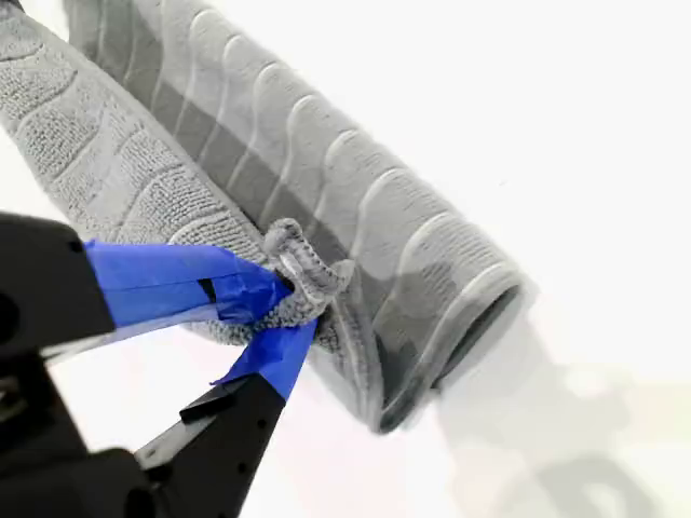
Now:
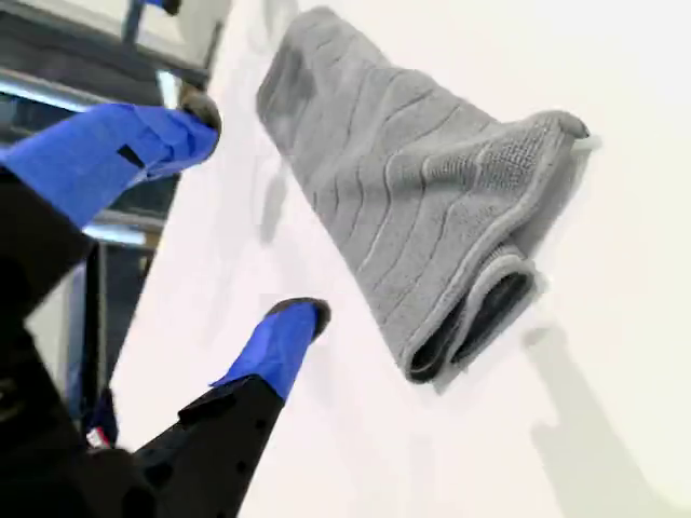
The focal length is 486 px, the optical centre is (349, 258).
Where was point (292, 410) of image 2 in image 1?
hidden
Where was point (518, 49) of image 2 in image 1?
out of view
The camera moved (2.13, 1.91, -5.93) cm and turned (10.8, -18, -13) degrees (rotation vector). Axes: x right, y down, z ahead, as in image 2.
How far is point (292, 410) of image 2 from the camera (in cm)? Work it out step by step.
In image 1: hidden, so can't triangulate
Estimated depth ≈ 36.7 cm
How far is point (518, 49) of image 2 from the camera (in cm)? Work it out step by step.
In image 1: out of view, so can't triangulate
Estimated depth ≈ 22.5 cm
